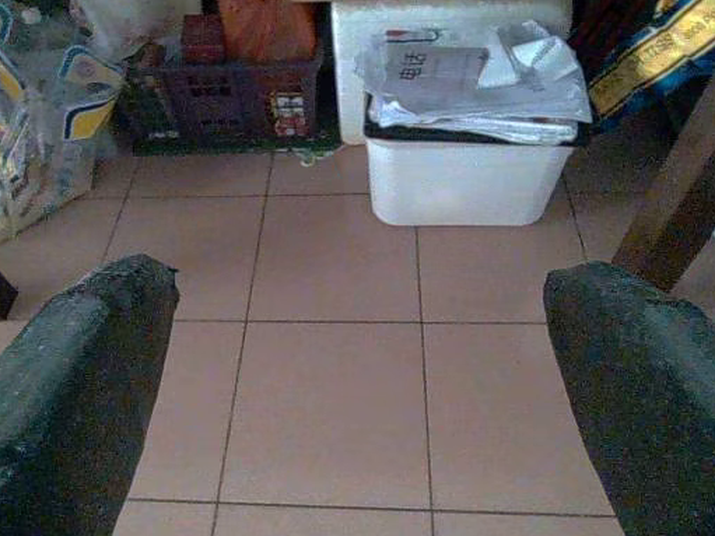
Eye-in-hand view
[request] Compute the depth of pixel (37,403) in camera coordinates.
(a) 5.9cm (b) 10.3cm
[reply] a
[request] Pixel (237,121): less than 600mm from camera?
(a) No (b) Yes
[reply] a
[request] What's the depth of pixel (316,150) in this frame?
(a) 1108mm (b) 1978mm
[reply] a
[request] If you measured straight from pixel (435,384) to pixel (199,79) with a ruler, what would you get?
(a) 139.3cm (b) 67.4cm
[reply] b
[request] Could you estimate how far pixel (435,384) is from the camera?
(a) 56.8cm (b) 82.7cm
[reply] b
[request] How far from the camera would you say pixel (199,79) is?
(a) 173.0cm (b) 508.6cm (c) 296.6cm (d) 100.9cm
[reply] d
